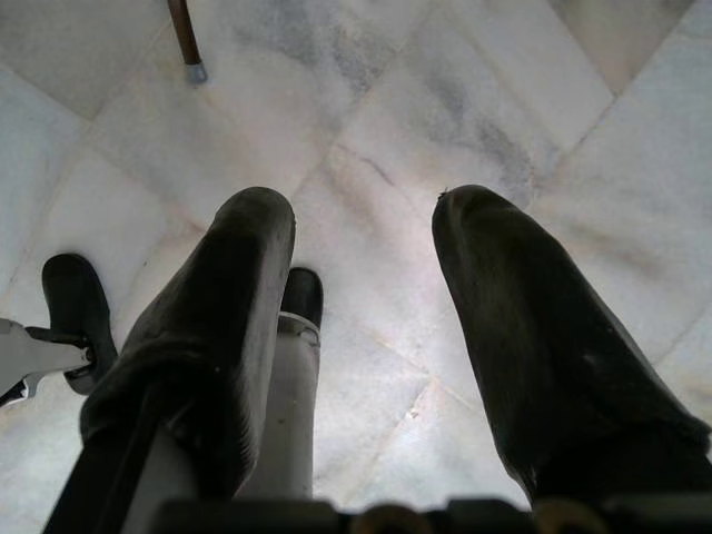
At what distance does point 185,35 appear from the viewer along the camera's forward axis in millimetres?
551

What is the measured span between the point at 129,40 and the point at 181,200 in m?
0.222

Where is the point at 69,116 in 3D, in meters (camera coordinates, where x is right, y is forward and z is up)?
(-0.382, 0.600, 0.189)

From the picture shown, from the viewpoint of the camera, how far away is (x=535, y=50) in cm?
64.1

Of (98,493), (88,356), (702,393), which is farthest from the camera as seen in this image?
(702,393)

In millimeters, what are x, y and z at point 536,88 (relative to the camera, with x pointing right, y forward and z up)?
(265, 645, 244)

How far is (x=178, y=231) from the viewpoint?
2.033 ft

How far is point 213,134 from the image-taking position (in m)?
0.615

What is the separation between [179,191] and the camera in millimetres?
616

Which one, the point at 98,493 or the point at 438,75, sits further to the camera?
the point at 438,75

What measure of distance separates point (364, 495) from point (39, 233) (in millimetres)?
591

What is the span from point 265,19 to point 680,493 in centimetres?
67.5

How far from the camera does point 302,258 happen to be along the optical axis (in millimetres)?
634

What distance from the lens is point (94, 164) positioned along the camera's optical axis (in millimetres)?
607

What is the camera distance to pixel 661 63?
2.166 ft

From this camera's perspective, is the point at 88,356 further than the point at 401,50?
No

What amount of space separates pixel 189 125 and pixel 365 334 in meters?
0.380

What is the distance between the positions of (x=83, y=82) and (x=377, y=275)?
0.475 metres

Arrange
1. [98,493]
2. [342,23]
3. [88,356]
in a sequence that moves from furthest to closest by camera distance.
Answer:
[342,23], [88,356], [98,493]

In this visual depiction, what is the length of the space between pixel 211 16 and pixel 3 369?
491mm

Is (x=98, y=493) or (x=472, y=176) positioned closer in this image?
(x=98, y=493)

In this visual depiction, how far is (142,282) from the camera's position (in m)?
0.621

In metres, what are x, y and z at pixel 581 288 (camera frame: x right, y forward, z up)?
(0.039, 0.076, -0.005)
